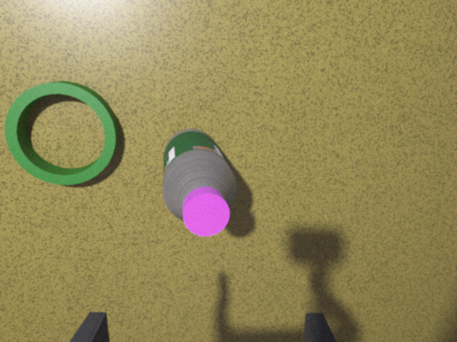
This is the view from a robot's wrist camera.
Q1. Estimate the camera's range to the roll of tape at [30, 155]. No need to be exact.
A1. 0.35 m, roughly.

Q2. How much further along its pointing direction must the tool tip go to reach the level of the bottle? No need to be exact.
A2. I'd say 0.13 m.

Q3. Is the surface at [196, 239] less than 0.6 m from where the fingers end?
A3. Yes

Q4. How far apart are the fingertips and the surface at [448, 33]? No need to be exact.
A4. Roughly 0.41 m.

